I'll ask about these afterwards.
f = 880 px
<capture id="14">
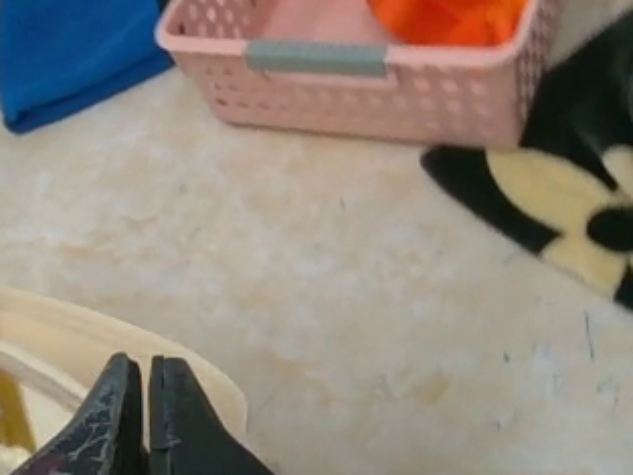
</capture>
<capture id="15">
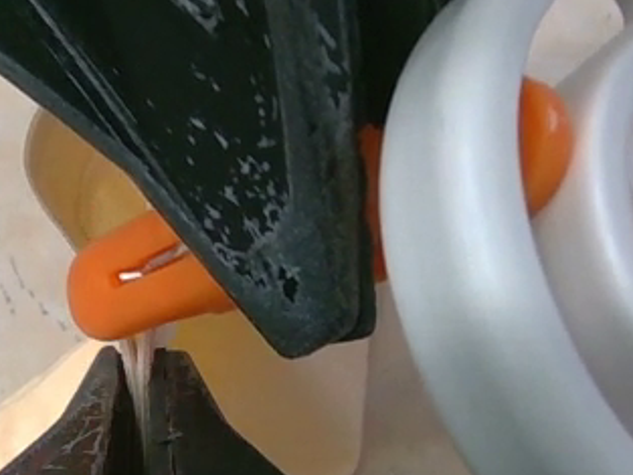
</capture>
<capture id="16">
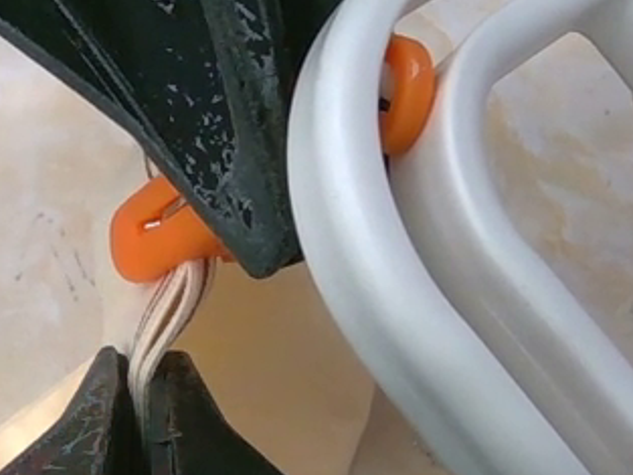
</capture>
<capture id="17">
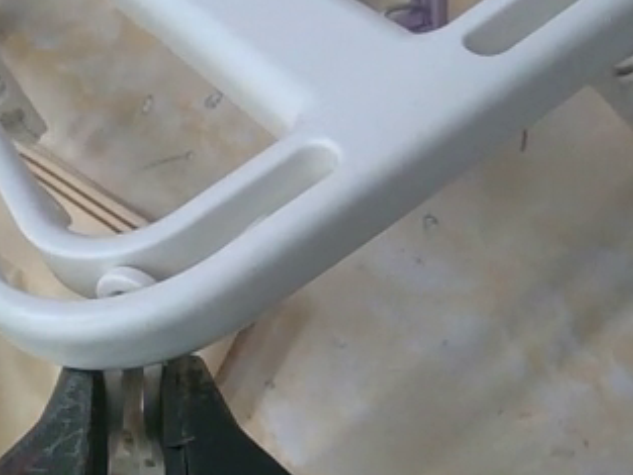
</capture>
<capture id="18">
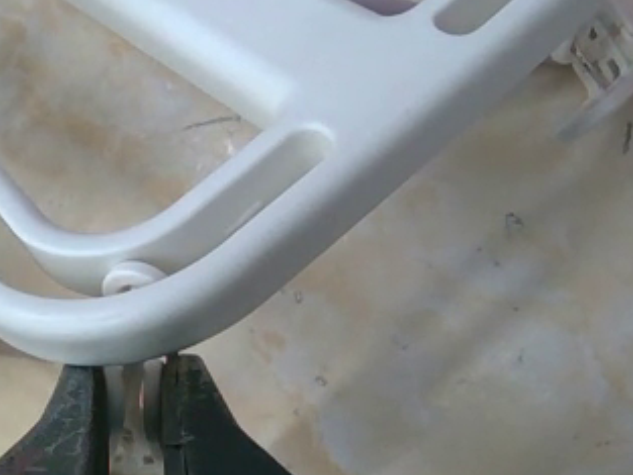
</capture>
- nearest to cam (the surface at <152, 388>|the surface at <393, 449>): The surface at <152, 388>
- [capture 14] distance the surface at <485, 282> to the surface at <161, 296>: 0.183 m
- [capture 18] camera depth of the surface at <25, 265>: 0.142 m
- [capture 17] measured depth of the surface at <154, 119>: 0.273 m
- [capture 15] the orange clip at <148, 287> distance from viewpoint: 0.110 m
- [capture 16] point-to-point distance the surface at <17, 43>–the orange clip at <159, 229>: 0.036 m
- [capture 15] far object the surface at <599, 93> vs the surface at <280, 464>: The surface at <280, 464>
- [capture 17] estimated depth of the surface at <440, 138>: 0.127 m
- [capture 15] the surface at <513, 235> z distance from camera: 0.066 m
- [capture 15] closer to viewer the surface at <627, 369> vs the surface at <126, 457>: The surface at <627, 369>
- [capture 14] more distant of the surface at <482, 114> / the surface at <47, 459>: The surface at <482, 114>
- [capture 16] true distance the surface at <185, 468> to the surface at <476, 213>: 0.040 m
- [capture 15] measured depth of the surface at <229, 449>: 0.098 m
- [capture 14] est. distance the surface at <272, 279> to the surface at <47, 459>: 0.405 m
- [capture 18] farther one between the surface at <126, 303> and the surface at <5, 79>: The surface at <5, 79>
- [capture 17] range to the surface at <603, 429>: 0.205 m
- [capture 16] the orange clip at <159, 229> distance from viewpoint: 0.136 m
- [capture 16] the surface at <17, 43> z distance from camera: 0.120 m
